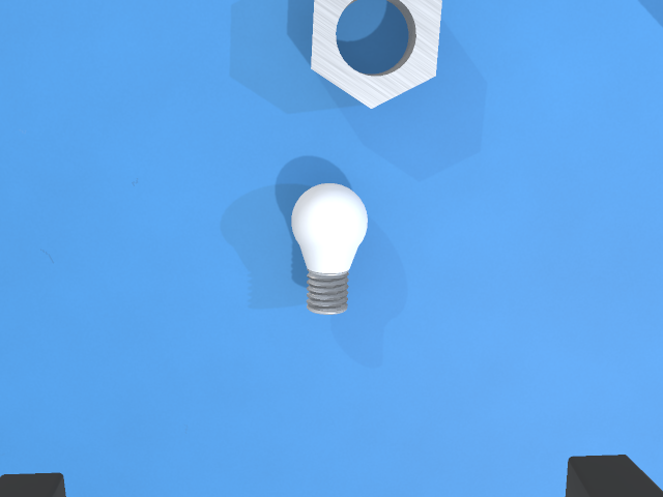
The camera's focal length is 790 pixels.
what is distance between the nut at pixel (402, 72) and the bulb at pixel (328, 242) 0.048 meters
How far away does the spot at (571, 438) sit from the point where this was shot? 0.248 meters
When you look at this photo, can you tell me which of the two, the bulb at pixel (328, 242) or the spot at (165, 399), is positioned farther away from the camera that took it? the spot at (165, 399)
